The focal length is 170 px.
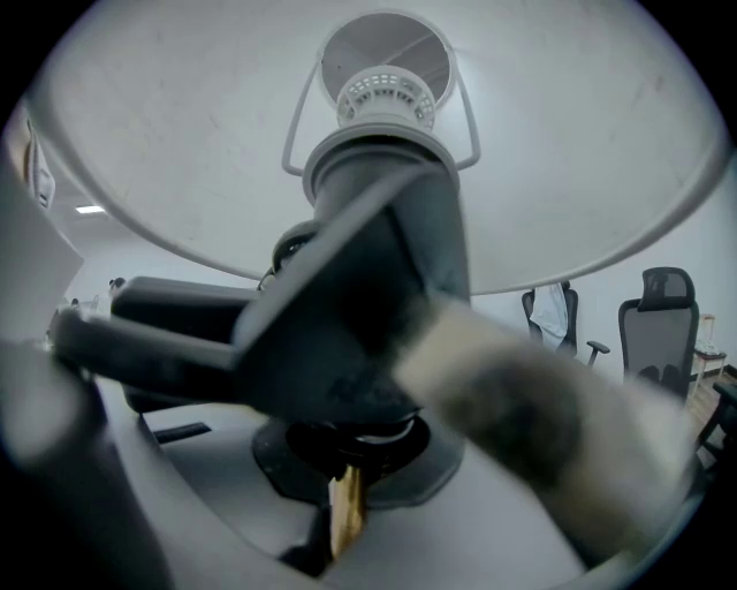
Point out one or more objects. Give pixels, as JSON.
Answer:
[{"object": "brass stem", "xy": [347, 507]}]

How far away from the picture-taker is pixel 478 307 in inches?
61.44
